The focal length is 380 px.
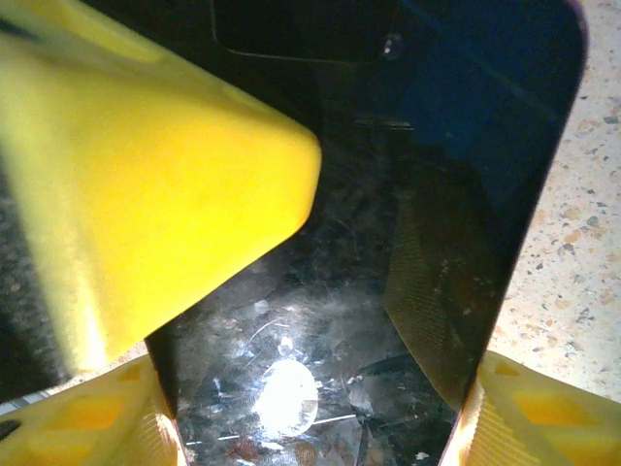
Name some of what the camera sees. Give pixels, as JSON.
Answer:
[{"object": "phone", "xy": [388, 244]}]

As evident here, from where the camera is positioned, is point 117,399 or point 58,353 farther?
point 117,399

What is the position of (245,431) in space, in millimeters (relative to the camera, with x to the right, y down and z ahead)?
(-17, 50, 97)

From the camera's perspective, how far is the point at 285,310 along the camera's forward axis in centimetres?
8.7

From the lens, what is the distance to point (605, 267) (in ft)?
0.36

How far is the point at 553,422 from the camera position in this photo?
2.57 inches

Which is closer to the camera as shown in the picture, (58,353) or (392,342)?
(58,353)

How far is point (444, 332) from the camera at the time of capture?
8.6cm

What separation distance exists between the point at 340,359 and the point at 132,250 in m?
0.06

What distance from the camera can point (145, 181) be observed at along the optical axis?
3.6 centimetres

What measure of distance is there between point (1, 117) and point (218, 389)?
8.1cm

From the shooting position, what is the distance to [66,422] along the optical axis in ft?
0.21

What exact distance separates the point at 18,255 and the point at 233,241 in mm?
25

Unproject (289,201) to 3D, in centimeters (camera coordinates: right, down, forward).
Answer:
(-0.4, -0.6, 6.6)

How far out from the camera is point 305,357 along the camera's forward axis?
0.09 m

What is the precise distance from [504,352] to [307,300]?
0.260ft

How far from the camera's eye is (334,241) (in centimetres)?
8.3

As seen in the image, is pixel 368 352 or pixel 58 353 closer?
pixel 58 353
